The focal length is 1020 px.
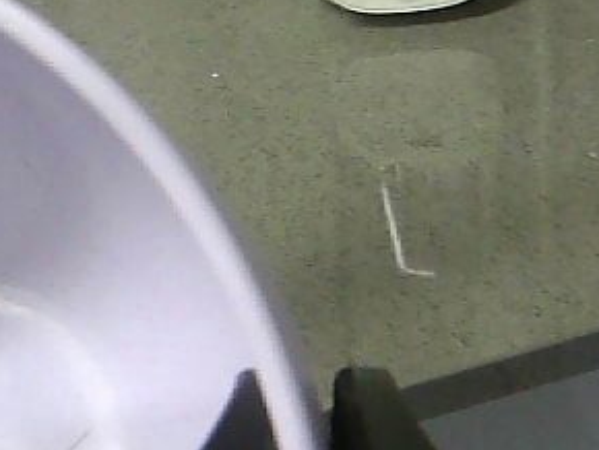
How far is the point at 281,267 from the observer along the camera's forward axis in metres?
0.703

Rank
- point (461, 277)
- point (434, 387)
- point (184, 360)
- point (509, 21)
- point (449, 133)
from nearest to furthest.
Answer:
point (184, 360), point (434, 387), point (461, 277), point (449, 133), point (509, 21)

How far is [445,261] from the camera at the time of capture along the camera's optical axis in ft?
2.252

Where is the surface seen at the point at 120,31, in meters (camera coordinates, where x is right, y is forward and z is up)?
(-0.173, 0.991, 0.187)

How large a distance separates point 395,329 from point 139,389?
0.497 m

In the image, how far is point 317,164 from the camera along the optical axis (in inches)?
30.94

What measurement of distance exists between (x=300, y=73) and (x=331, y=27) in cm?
7.2

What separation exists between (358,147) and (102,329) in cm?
63.6

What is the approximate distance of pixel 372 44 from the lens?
89.4 centimetres

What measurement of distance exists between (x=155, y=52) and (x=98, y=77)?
0.850 meters

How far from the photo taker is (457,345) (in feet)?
2.073

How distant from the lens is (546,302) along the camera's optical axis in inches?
25.33

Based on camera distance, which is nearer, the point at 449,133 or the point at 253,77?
the point at 449,133

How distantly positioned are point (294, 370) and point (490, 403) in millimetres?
550

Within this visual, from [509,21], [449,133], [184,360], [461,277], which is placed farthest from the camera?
[509,21]

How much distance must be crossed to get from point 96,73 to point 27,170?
3.7 centimetres

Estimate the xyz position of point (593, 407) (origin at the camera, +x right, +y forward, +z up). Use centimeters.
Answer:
(19.6, 68.7, -12.2)

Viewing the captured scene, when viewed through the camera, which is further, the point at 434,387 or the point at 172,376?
the point at 434,387

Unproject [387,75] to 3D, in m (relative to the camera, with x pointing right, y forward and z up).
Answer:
(0.074, 0.856, 0.126)

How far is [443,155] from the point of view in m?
0.766

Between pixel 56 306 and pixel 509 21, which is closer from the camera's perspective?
pixel 56 306

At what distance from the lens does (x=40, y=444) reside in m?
0.169

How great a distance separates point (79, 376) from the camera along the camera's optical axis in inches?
6.61
